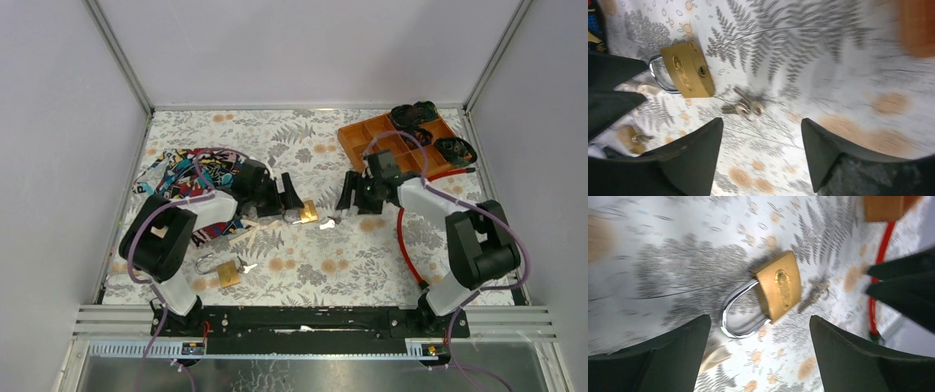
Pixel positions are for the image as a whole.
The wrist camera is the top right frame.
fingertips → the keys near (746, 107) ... 60mm
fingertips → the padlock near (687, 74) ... 111mm
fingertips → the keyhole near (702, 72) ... 99mm
